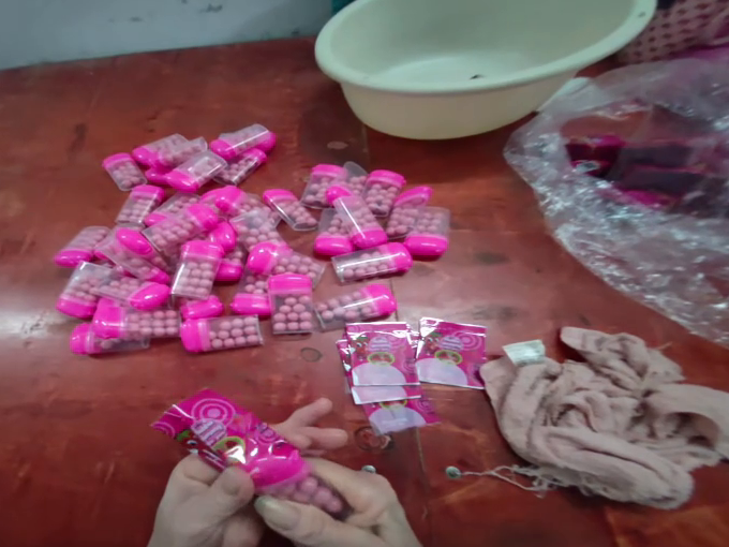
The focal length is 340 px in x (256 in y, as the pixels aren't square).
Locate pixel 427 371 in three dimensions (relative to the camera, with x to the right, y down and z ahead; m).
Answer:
(0.050, 0.105, 0.282)

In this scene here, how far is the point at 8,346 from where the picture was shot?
0.789 ft

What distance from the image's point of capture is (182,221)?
1.001ft

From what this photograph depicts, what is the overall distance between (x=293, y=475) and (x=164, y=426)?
0.074 m

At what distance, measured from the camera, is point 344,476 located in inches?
6.66

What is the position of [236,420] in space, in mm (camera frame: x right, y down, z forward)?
(-64, 101, 154)

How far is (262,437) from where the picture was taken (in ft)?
0.498

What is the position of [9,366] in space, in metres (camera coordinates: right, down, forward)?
(-0.325, 0.109, 0.229)

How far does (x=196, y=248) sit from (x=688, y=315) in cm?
42.0

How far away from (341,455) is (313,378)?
3.04 inches

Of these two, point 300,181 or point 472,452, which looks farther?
point 300,181

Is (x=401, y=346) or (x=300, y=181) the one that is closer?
(x=401, y=346)

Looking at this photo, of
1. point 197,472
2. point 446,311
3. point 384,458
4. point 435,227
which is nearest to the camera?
point 197,472

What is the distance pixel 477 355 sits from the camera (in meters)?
0.299

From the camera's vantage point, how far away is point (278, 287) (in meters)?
0.295

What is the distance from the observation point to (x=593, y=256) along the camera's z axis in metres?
0.363

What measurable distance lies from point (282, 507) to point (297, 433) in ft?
0.156

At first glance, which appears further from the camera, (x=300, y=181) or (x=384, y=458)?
(x=300, y=181)

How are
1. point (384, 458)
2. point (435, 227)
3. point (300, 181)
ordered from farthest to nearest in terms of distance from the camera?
point (300, 181)
point (435, 227)
point (384, 458)

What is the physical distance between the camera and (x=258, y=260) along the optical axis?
0.292 meters

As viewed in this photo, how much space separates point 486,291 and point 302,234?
0.624 feet

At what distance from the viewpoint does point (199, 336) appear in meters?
0.256

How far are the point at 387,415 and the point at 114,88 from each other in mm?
715
